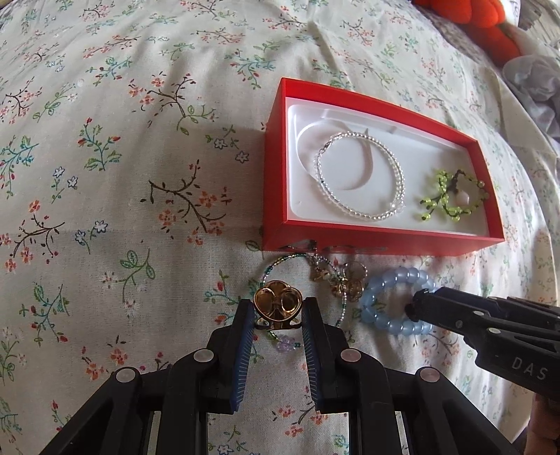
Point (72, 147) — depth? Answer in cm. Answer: about 13.2 centimeters
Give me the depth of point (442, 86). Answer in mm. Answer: about 323 millimeters
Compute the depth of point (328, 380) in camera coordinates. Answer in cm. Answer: about 7.1 centimeters
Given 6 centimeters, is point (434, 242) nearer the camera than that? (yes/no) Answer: no
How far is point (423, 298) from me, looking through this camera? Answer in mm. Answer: about 152 millimeters
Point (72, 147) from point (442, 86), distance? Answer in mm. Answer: about 511 millimeters
